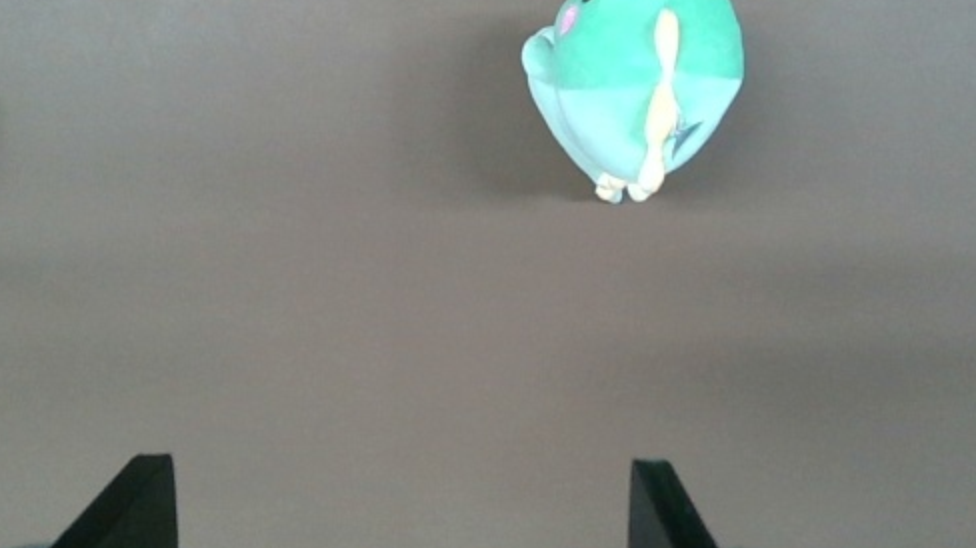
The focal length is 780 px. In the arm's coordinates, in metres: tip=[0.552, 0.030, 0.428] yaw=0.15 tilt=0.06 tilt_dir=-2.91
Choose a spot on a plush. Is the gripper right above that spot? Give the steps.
Plush: at (637, 73)
Going straight down, the gripper lands at: (476, 206)
Gap right in the image ≈ 0.090 m
Gap up in the image ≈ 0.094 m
Image right, in the arm's axes = (cos(yaw), sin(yaw)) = (cos(0.15), sin(0.15)) = (0.989, 0.149)
Image up, in the arm's axes = (-sin(yaw), cos(yaw)) = (-0.149, 0.989)
Move = gap right · image right + gap up · image up = 0.090 · (0.989, 0.149) + 0.094 · (-0.149, 0.989) = (0.075, 0.106) m
Target = tip + move = (0.552, 0.030) + (0.075, 0.106) = (0.627, 0.136) m
Distance to move = √(0.075² + 0.106²) = 0.130 m
Lined up (within 0.02 m)? 0.130 ≥ 0.02, so no
